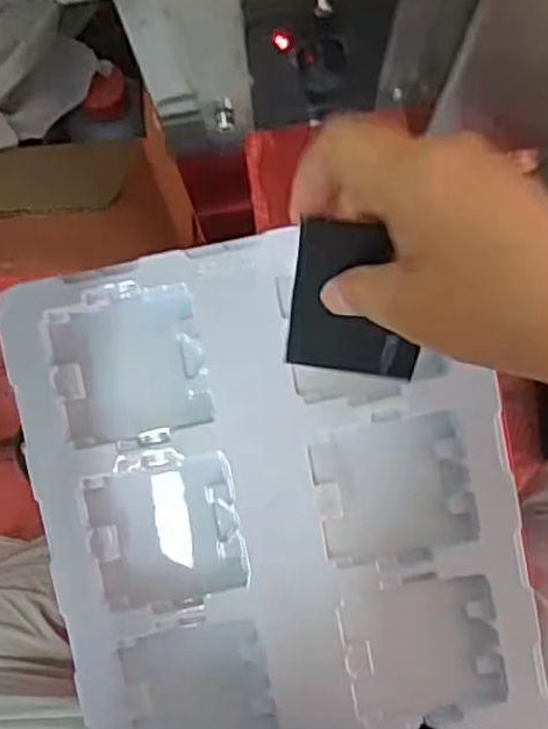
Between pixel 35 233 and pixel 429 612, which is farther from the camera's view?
pixel 35 233

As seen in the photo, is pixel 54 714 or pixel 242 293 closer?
pixel 242 293

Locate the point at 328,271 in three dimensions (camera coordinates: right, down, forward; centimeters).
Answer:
(2.3, -3.5, 31.1)

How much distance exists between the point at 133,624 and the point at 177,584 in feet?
0.120

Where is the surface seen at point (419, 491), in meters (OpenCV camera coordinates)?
(0.087, 0.078, 0.425)

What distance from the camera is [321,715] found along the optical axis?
401 millimetres

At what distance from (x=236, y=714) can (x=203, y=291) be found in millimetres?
255

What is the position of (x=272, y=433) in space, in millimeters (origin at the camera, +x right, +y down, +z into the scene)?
(-1, 43, 426)

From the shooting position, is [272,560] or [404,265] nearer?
[404,265]

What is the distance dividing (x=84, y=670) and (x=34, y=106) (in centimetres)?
51.9

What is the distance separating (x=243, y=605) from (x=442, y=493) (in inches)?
5.41

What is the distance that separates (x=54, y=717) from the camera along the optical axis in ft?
1.547

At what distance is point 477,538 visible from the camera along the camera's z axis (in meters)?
0.413

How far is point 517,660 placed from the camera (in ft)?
1.320

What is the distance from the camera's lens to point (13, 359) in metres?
0.430

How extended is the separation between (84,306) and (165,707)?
24.7 centimetres

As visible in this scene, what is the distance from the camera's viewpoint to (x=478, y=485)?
0.418 m

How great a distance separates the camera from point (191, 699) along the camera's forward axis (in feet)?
1.337

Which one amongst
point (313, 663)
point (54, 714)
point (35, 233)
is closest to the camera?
point (313, 663)

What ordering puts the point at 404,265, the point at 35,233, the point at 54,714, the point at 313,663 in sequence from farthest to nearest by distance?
the point at 35,233 > the point at 54,714 > the point at 313,663 > the point at 404,265

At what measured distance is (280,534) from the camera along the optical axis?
419 mm

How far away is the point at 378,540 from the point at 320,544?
3.6 centimetres

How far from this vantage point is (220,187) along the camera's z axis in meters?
0.449
